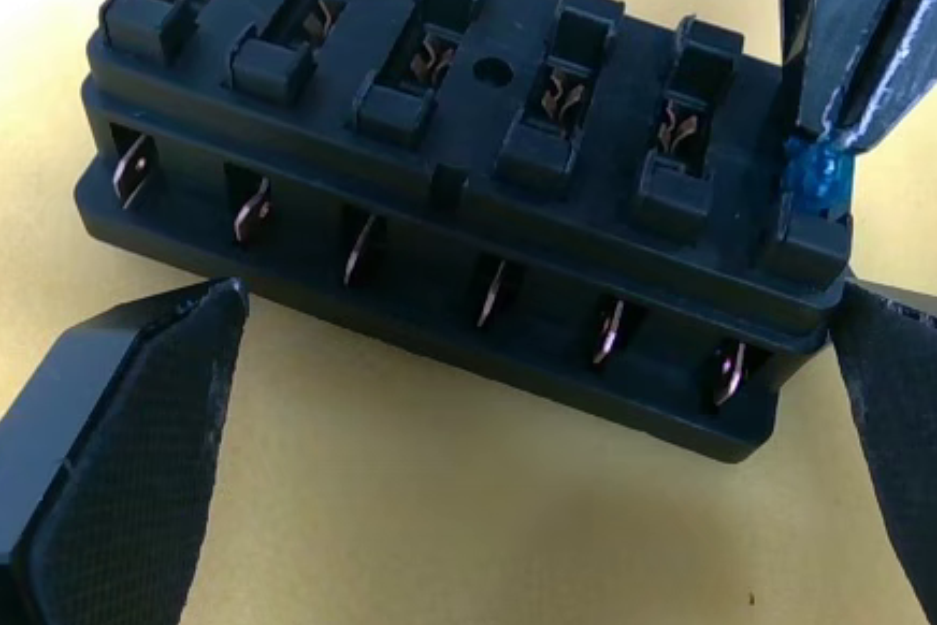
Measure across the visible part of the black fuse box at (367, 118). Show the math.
Actual size ≈ 8.9 cm
Edges: (100, 25), (840, 284)
Size in the image = sqrt((840 - 100)^2 + (284 - 25)^2) = 784 px
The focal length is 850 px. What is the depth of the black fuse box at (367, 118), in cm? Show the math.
Distance from the camera = focal length * actual size / size in the image = 850 * 8.9 / 784 = 9.6 cm
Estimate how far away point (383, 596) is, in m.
0.101
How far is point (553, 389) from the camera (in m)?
0.112
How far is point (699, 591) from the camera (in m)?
0.106
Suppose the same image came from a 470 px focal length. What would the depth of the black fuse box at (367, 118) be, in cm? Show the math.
Distance from the camera = focal length * actual size / size in the image = 470 * 8.9 / 784 = 5.3 cm
